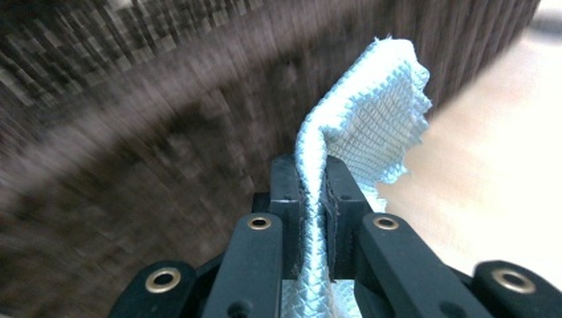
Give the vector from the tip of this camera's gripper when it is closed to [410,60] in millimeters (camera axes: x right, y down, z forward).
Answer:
(43, -48, 2)

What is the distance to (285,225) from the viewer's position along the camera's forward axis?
0.258ft

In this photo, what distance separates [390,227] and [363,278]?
0.58 inches

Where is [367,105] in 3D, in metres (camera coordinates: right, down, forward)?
(0.034, -0.021, 0.112)

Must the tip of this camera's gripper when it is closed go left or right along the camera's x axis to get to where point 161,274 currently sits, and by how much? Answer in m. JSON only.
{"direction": "left", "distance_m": 0.033}

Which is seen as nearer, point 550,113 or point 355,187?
point 355,187

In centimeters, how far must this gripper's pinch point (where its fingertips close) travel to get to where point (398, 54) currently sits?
6.3

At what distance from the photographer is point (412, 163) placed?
214mm

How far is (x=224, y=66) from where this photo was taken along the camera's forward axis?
10.5 centimetres

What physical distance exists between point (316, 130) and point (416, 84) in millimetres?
59

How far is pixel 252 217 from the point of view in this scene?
0.073 meters

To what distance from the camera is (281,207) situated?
7.8cm

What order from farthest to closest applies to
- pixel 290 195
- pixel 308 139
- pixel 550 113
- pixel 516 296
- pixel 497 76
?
pixel 497 76 → pixel 550 113 → pixel 308 139 → pixel 290 195 → pixel 516 296

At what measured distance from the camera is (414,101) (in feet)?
0.451

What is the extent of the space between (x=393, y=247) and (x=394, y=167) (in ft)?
0.387

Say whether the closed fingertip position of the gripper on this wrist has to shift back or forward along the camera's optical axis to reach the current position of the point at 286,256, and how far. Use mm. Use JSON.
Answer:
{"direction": "back", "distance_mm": 31}

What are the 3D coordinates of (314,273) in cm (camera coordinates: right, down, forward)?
(1.0, 3.3, 8.4)

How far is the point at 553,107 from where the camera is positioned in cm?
22.4

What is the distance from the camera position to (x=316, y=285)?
83mm

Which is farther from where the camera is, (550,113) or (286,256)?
(550,113)

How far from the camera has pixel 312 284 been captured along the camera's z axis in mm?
83

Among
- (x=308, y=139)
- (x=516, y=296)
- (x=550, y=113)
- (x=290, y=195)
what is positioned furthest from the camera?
(x=550, y=113)

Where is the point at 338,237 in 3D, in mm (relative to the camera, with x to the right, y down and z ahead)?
(16, 21, 78)

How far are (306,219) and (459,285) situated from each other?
0.047 meters

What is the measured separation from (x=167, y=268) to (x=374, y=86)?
9.1cm
